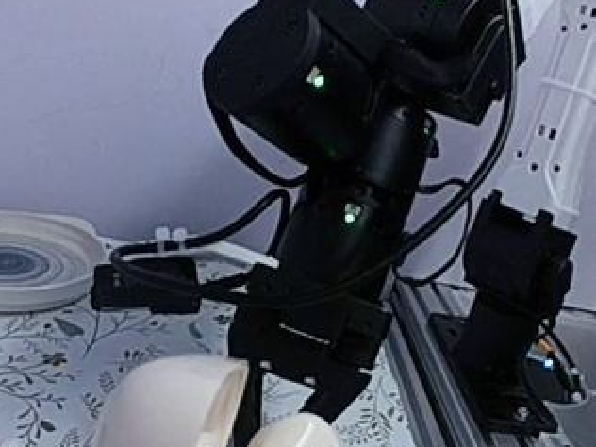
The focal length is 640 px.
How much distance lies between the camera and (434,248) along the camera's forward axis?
75.5 centimetres

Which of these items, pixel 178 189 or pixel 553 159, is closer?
pixel 553 159

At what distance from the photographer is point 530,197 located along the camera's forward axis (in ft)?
1.552

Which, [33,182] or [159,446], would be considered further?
[33,182]

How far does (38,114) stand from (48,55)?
0.220ft

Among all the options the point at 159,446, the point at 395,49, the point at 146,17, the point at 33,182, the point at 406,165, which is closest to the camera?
the point at 159,446

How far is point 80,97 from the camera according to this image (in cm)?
67.6

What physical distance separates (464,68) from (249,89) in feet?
0.349

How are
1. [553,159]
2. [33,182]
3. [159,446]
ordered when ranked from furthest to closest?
1. [33,182]
2. [553,159]
3. [159,446]

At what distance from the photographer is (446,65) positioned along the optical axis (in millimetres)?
296

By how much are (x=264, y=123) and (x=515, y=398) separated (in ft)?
1.116

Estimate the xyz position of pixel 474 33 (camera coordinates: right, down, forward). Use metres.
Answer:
(0.085, -0.093, 0.296)

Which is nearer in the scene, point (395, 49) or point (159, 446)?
point (159, 446)

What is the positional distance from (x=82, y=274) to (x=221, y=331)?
0.136 metres

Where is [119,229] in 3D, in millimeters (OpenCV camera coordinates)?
(-204, 5, 720)

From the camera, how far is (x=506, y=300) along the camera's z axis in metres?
0.501

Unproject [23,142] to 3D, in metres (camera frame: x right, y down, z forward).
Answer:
(-0.312, -0.096, 0.688)

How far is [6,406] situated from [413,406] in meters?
0.290

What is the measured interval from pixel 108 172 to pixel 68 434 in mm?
406

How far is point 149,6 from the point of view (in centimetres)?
65.2

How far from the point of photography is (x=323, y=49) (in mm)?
254

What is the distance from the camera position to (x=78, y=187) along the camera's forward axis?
705mm

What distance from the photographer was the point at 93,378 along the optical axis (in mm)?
410
